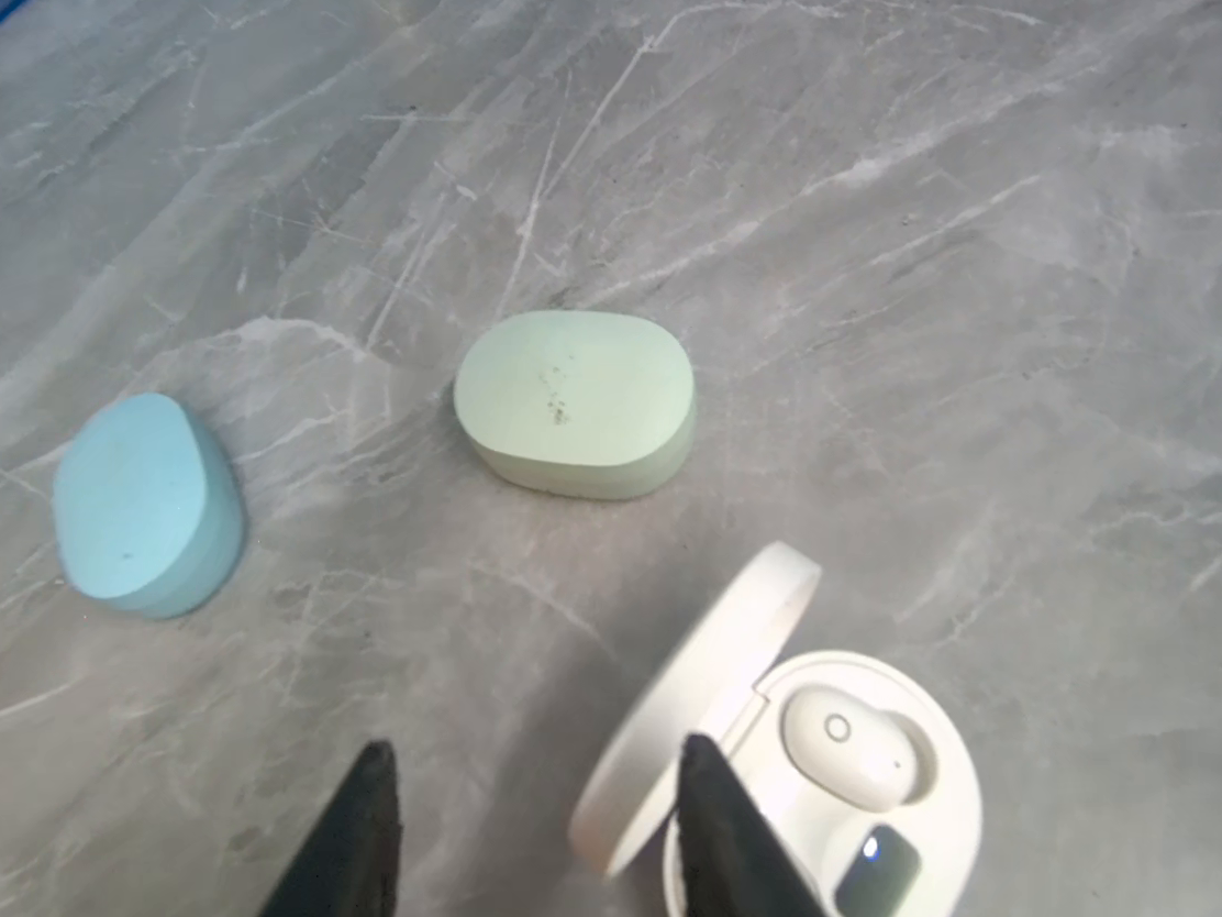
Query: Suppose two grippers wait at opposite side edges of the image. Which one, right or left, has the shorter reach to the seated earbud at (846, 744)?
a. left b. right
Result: b. right
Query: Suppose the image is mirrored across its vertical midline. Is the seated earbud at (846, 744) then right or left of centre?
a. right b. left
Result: b. left
